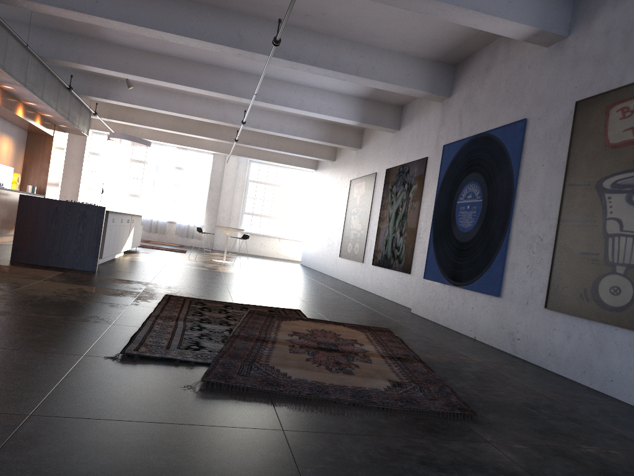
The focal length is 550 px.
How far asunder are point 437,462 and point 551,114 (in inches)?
181

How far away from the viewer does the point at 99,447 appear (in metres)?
2.13

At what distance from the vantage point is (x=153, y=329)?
440 cm

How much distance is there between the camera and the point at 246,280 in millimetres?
10274

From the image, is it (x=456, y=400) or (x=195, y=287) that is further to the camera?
(x=195, y=287)

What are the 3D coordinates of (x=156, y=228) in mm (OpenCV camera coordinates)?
(-7079, -833, 21160)

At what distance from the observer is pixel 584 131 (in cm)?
536

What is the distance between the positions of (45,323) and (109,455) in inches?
98.6

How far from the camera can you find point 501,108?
703 centimetres

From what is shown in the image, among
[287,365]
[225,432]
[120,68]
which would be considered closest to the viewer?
[225,432]

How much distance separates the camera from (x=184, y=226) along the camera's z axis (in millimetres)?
21282

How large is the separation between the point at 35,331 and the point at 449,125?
6556mm

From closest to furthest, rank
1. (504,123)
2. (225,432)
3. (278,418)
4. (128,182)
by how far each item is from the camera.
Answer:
(225,432)
(278,418)
(504,123)
(128,182)

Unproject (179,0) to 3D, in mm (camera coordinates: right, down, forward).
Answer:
(-2230, -3453, 7609)

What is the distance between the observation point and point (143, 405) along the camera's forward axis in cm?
267

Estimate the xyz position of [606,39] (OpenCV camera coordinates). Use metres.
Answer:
(2.55, -2.01, 5.26)

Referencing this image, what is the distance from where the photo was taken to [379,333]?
19.6ft

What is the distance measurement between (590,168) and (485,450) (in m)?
3.43

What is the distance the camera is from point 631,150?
15.5ft

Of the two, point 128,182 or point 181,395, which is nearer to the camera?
point 181,395

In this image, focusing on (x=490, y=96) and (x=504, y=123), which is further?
(x=490, y=96)

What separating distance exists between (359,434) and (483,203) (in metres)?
4.95

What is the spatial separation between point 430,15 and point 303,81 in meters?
5.22
